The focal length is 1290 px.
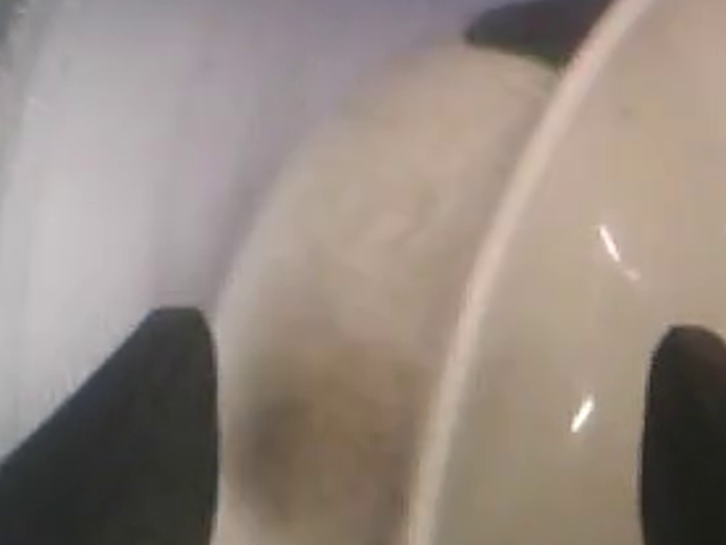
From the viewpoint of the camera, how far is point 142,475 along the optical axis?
0.098 meters

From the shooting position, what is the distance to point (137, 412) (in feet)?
0.347

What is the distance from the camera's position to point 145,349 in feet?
0.385

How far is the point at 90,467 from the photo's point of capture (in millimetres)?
96
